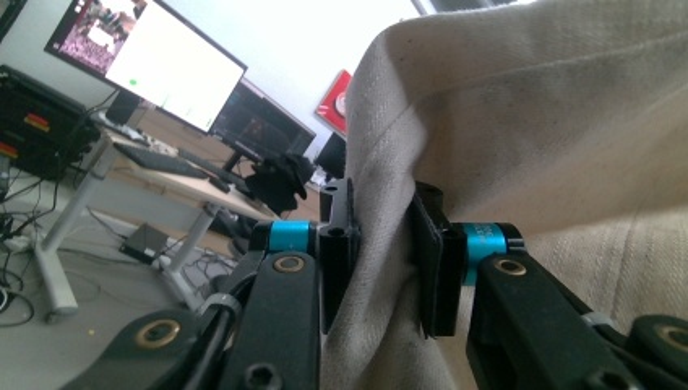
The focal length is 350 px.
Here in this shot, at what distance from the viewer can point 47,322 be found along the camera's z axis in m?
1.22

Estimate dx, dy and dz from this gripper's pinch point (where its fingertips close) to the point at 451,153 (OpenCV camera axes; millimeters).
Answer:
(31, -23, 19)

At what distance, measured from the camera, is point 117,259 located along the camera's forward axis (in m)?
1.83

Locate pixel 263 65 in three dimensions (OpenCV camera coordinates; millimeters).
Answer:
(-682, -1092, 2975)

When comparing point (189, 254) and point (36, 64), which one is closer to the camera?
point (189, 254)

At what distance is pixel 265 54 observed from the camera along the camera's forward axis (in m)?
2.95

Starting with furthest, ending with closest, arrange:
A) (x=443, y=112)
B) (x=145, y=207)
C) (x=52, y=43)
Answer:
(x=145, y=207), (x=52, y=43), (x=443, y=112)

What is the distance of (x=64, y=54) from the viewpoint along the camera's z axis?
3.882 ft

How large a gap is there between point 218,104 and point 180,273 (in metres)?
1.01

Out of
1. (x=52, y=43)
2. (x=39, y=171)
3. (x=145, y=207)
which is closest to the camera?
(x=52, y=43)

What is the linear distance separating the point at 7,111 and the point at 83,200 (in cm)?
111.5

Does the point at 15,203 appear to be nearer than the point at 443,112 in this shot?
No

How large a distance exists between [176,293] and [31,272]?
629 millimetres

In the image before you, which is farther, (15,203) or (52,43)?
(15,203)

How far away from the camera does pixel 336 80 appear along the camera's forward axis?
3418 mm

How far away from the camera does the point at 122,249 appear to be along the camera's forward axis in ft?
6.33

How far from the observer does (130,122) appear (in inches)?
60.52

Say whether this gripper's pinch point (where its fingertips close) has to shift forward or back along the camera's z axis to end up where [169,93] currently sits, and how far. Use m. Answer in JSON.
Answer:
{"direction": "forward", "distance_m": 1.317}

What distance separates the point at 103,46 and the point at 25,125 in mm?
1294

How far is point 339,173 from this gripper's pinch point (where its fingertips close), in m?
3.43

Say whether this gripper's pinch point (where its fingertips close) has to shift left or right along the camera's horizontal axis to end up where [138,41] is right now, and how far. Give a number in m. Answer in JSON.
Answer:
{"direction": "left", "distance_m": 0.769}

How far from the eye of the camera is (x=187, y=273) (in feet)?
6.82

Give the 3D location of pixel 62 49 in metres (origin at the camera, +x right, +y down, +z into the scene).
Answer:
(-0.947, -0.488, 1.174)

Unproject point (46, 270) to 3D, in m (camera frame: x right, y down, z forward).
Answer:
(-1.164, 0.295, 1.365)

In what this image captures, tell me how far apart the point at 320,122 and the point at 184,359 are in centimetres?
350.3

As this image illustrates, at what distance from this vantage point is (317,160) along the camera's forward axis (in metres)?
3.41

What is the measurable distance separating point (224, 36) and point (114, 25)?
5.358 feet
